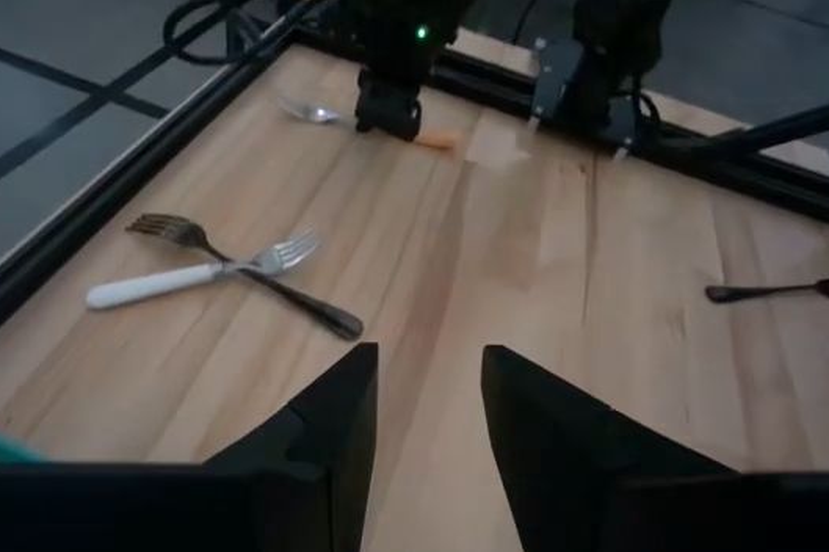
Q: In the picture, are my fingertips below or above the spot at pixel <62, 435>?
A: In the picture, the fingertips are above the spot at pixel <62, 435>.
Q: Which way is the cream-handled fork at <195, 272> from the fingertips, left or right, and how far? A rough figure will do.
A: My estimate is 16 centimetres to the left.
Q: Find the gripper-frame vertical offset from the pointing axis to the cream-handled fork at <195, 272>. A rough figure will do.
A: Shift 6 centimetres down.
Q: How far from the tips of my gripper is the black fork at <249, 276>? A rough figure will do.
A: Roughly 31 centimetres.
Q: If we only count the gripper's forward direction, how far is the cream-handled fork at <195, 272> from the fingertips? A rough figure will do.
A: 26 centimetres from the fingertips.
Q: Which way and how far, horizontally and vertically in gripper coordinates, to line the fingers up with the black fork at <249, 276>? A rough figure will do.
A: The gripper should go 12 centimetres to the left and 7 centimetres down.
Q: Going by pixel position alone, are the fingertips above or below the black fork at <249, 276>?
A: The fingertips appear below the black fork at <249, 276> in the image.
